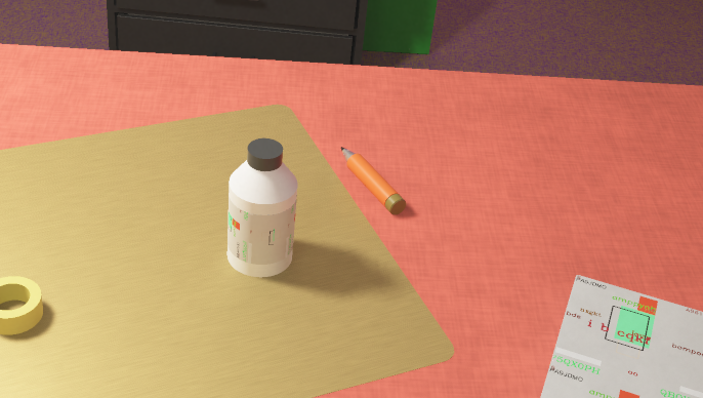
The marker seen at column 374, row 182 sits 105 centimeters from the camera.
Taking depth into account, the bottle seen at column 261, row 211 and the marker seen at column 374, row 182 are 18 centimeters apart.
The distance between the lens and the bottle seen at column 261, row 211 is 91 centimeters.
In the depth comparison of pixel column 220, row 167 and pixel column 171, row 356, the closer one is pixel column 171, row 356.
